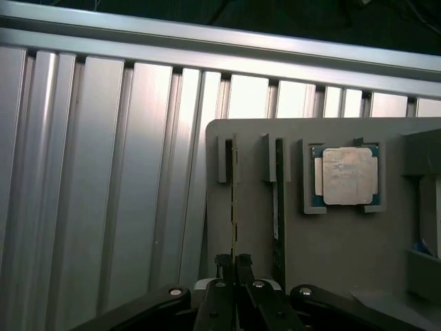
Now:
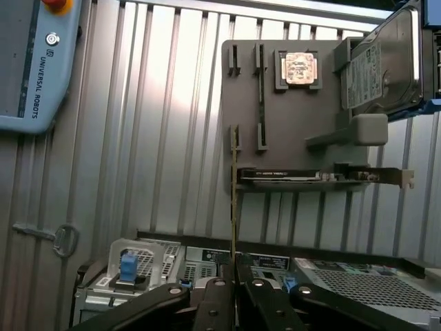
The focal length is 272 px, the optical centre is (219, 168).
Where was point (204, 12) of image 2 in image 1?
[175, 66]
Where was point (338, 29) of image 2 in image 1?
[410, 96]
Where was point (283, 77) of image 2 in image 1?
[318, 193]
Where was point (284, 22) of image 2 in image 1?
[317, 84]
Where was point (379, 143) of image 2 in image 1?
out of view
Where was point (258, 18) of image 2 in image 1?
[270, 78]
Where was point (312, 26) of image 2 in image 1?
[365, 91]
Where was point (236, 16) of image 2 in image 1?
[231, 74]
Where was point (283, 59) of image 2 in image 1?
[318, 160]
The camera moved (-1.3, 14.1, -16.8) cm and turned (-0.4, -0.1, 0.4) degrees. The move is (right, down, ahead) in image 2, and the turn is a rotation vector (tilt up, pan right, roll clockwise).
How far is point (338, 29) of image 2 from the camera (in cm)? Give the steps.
In image 1: (410, 96)
Lens distortion: small
With the camera's turn undone = (410, 96) rotated by (0.4, 0.1, -0.4) degrees = (411, 93)
Parallax in x = 411 - 338 = 73 px
Pixels from centre = 411 - 219 = 192 px
Depth = (focal length * move right - pixels from centre * move ahead) / parallax = (272 * (-1.3) - 192 * (-16.8)) / 73 = (-353.6 - (-3225.6)) / 73 = 2872 / 73 = 39.3 cm
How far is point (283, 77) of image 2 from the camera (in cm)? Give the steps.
In image 1: (318, 193)
Lens distortion: small
With the camera's turn undone = (318, 193) rotated by (0.4, 0.1, -0.4) degrees = (319, 190)
Parallax in y = 190 - 77 = 113 px
Pixels from centre = 190 - 168 = 22 px
Depth = (focal length * move down - pixels from centre * move ahead) / parallax = (272 * 14.1 - 22 * (-16.8)) / 113 = (3835.2 - (-369.6)) / 113 = 4204.8 / 113 = 37.2 cm
